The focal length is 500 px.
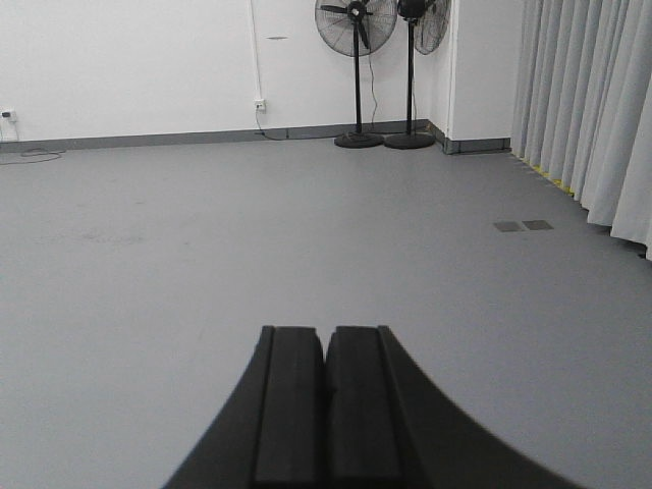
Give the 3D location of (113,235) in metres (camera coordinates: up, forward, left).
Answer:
(-0.046, 2.555, 1.078)

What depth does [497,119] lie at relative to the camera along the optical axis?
3.442 meters

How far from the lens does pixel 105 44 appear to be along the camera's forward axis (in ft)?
13.204

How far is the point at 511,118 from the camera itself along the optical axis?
343.4 centimetres

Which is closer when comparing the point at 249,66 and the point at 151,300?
the point at 151,300

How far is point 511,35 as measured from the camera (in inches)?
127.02

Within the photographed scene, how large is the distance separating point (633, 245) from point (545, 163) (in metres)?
0.915

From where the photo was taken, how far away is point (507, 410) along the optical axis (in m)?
1.308

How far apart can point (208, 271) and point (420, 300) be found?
896 mm

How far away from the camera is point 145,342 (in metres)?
1.678

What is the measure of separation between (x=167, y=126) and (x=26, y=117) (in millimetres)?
1179

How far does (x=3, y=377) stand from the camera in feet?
5.104

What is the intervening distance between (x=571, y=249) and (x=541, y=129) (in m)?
1.087

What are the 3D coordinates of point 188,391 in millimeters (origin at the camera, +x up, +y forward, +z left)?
(-472, 1446, 394)

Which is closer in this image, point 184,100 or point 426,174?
point 426,174

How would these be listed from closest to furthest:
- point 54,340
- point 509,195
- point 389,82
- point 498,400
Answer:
point 498,400 < point 54,340 < point 509,195 < point 389,82

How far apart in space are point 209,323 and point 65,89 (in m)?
3.311

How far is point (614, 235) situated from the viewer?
207.6cm

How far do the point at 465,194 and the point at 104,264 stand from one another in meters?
1.871

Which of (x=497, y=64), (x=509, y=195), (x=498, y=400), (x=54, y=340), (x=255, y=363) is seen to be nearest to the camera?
(x=255, y=363)

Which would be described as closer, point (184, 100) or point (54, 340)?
point (54, 340)

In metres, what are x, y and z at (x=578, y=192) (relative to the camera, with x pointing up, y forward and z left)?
(0.170, 2.493, -1.231)

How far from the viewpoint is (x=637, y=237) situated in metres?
2.004
